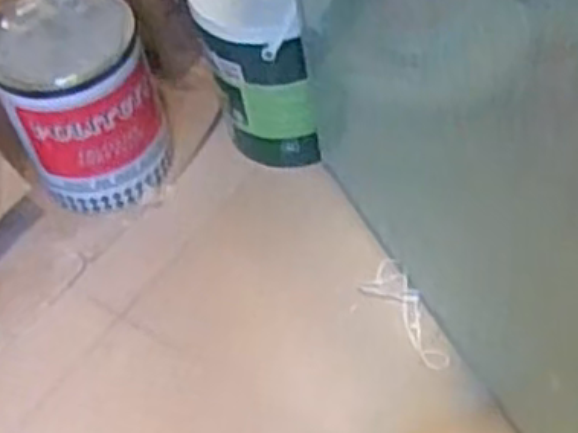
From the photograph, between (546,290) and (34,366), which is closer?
(546,290)

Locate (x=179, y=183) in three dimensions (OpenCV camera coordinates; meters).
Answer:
(-0.130, -0.039, 1.162)

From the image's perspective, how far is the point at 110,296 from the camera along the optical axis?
42.66 inches

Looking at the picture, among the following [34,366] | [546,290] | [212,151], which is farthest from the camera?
[212,151]

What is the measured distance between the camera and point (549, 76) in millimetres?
959

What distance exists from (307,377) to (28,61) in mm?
459

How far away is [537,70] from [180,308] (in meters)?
0.46

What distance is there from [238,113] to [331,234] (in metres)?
0.19

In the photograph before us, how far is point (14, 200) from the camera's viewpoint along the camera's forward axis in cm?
109.5

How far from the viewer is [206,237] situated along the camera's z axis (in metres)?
1.11

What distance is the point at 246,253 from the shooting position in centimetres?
109.1

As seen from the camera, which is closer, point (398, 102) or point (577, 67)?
point (577, 67)

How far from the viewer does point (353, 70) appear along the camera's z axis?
1.06m

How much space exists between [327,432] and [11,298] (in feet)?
1.27

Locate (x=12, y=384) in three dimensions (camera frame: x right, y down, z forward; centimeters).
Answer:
(-28.9, 17.7, 103.5)

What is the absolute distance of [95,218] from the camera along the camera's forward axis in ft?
3.76

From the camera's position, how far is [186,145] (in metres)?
1.20

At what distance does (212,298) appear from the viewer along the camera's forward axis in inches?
41.99

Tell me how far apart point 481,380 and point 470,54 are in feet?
1.10

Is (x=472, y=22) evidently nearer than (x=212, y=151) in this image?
Yes

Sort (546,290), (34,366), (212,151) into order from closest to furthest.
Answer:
(546,290) < (34,366) < (212,151)

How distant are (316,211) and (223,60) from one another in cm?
19.9

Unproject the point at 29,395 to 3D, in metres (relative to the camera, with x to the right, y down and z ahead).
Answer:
(-0.269, 0.187, 1.026)
